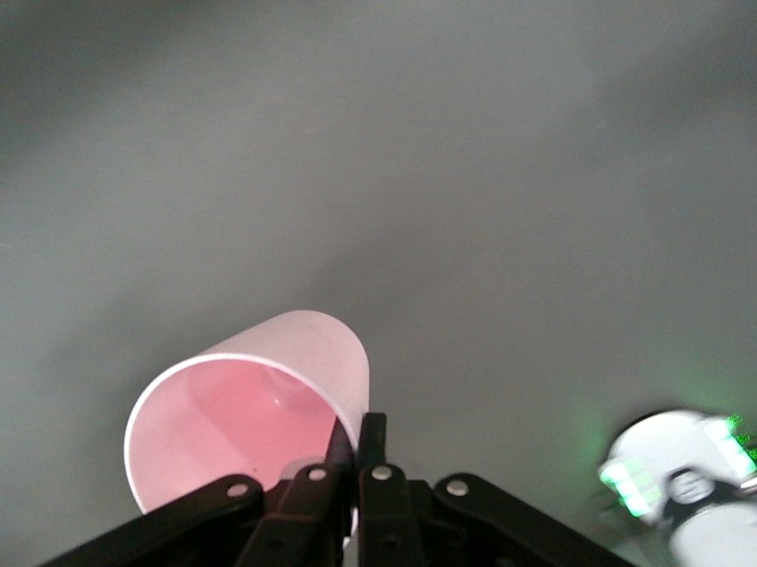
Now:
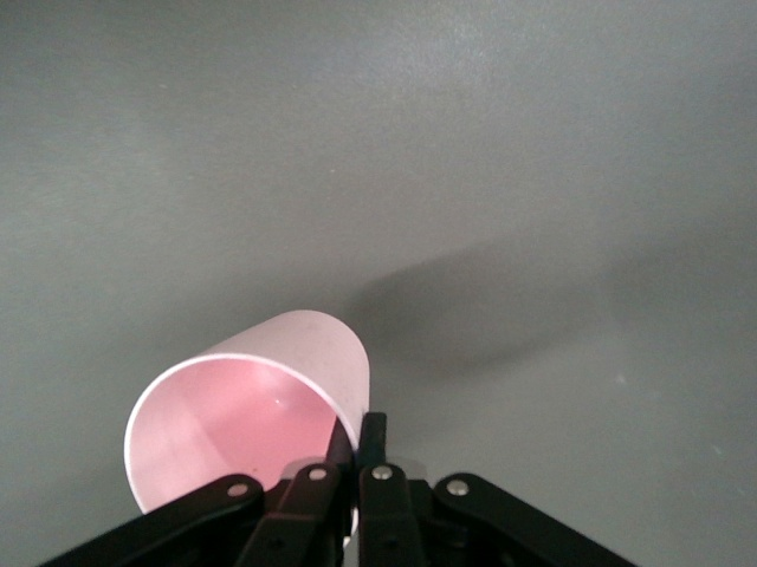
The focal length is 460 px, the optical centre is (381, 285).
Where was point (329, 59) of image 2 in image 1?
out of view
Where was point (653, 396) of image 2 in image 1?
[621, 126]
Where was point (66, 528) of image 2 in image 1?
[308, 272]
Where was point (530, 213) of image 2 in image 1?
[533, 28]
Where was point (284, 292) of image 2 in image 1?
[404, 107]
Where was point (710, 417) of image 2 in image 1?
[657, 132]
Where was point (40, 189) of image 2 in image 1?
[270, 77]
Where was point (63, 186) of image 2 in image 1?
[281, 72]
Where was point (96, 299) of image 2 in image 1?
[306, 134]
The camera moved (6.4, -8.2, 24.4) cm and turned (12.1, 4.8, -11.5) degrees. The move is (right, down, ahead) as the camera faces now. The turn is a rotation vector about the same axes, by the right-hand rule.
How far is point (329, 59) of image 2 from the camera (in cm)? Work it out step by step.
In image 1: out of view, so can't triangulate
Depth by eye ≈ 22.9 cm
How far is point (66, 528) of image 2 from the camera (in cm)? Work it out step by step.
In image 1: (308, 272)
Lens distortion: small
Corrected for the turn = (308, 272) rotated by (-12.1, -4.8, 11.5) degrees = (261, 351)
Shift in x = 261 - 66 = 195 px
Pixels from centre = 261 - 381 = -120 px
Depth = (focal length × move right - pixels from centre × move ahead) / shift = (460 × 6.4 - (-120) × 24.4) / 195 = (2944 - (-2928)) / 195 = 5872 / 195 = 30.1 cm
